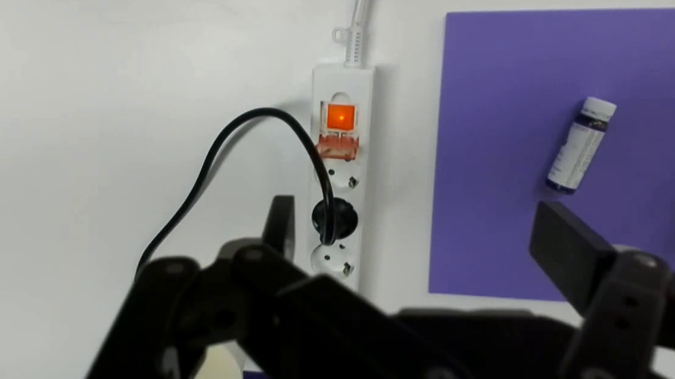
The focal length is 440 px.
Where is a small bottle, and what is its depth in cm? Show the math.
Location: (576, 152)
Endpoints: (557, 189), (602, 99)
Span in pixels = √((602 − 557)² + (189 − 99)²) = 101 px
Physical span ≈ 7.8 cm
Distance from the camera = focal length × physical span ÷ span in pixels = 440 × 7.8 ÷ 101 = 34.0 cm
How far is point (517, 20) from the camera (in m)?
0.35
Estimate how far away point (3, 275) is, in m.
0.49
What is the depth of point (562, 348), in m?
0.09
